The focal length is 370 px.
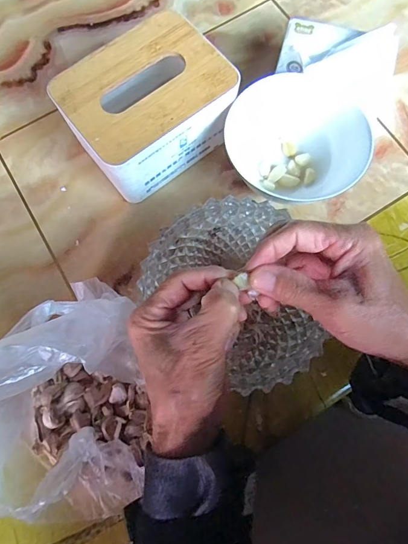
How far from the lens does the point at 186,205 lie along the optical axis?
42.1 centimetres

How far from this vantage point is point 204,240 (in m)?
0.39

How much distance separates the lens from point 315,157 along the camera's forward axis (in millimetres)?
400

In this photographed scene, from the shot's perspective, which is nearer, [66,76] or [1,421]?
[1,421]

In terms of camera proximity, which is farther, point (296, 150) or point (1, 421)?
point (296, 150)

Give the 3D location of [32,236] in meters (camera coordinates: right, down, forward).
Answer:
(-0.191, -0.039, 0.408)

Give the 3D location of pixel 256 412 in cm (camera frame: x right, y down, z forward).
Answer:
(5.0, 13.5, 36.8)

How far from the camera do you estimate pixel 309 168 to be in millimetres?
403

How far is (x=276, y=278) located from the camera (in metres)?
0.26

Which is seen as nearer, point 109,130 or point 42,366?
point 42,366

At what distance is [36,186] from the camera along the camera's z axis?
422 mm

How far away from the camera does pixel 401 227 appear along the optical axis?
41.4 centimetres

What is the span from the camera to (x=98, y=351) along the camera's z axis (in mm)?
238

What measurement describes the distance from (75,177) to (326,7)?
1.317ft

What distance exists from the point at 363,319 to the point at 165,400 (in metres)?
0.14

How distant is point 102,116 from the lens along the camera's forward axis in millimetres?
336

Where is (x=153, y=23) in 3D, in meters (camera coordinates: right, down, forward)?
(-0.051, -0.250, 0.362)

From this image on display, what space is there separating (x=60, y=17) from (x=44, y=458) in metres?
0.53

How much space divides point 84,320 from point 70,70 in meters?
0.26

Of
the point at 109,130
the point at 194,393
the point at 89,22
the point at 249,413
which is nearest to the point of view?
the point at 194,393

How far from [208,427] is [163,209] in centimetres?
24.4

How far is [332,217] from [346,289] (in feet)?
0.62

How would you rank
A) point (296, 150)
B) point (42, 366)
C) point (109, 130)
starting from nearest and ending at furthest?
point (42, 366) < point (109, 130) < point (296, 150)
